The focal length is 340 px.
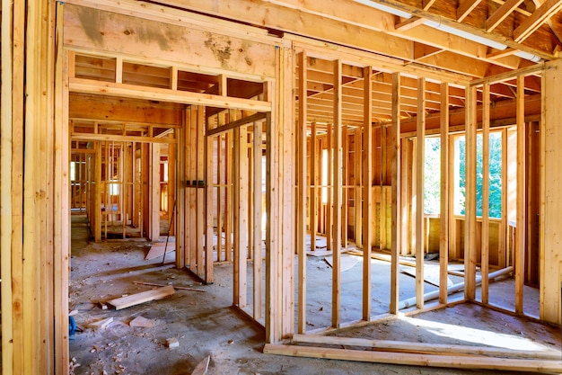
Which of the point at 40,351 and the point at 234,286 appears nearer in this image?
the point at 40,351

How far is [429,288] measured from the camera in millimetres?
5191

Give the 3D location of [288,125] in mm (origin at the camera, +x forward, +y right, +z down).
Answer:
(3352, 75, -608)

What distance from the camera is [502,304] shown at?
453cm

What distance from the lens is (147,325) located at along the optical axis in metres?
3.75

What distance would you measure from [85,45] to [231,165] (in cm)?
432

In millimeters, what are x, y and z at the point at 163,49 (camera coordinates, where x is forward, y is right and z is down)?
(2721, -933, -1102)

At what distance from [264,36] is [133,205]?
946 centimetres

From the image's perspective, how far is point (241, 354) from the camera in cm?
313

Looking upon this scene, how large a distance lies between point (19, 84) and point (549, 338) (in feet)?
16.3

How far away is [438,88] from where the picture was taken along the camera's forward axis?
19.1 feet

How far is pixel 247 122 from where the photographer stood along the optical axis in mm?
3734

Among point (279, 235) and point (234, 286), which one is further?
point (234, 286)

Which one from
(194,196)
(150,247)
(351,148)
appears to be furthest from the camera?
(351,148)

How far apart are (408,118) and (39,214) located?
7.24 meters

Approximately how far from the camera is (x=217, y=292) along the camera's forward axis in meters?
4.90

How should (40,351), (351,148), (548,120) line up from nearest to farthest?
(40,351)
(548,120)
(351,148)

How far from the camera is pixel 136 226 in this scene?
37.1ft

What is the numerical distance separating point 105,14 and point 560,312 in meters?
5.34

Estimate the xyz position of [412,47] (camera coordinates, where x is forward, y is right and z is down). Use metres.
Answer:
(3.95, 1.52, -1.62)

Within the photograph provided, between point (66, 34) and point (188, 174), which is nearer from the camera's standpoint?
point (66, 34)

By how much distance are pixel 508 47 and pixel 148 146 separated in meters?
8.38

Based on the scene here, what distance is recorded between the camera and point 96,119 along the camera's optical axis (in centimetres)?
610
